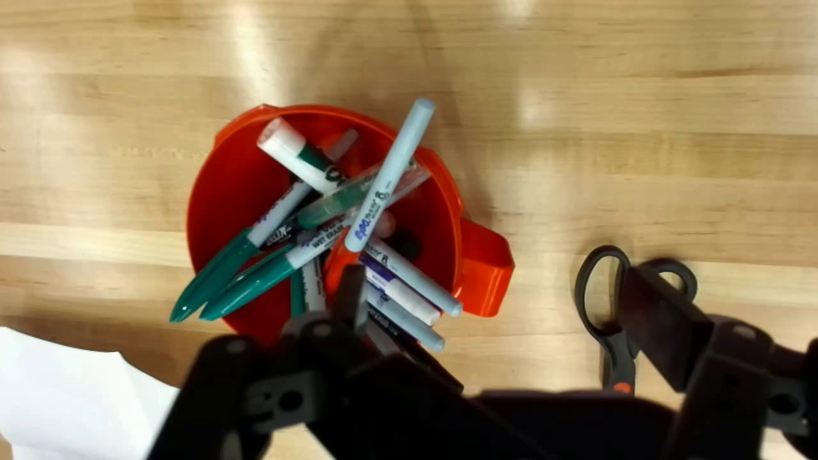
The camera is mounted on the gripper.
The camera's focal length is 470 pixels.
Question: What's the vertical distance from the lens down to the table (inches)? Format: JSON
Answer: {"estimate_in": 11.3}

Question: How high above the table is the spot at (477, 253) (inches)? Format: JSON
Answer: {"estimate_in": 2.9}

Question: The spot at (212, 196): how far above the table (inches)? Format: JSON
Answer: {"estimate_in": 2.2}

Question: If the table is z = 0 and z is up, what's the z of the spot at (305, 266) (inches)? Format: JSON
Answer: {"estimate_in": 2.8}

